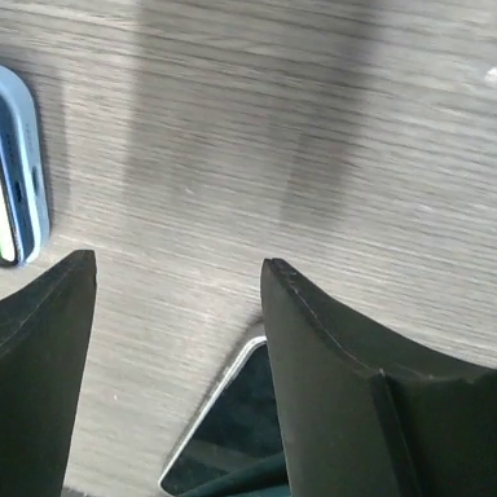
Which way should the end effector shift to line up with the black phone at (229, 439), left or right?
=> Pretty sure it's right.
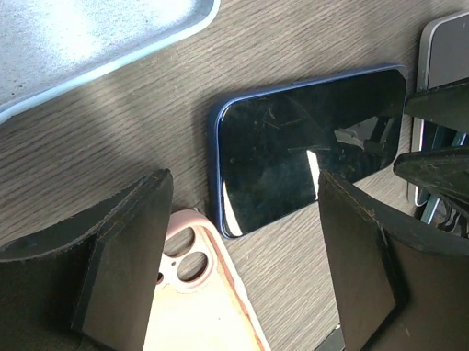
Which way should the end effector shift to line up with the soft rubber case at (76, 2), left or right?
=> Pretty sure it's left.
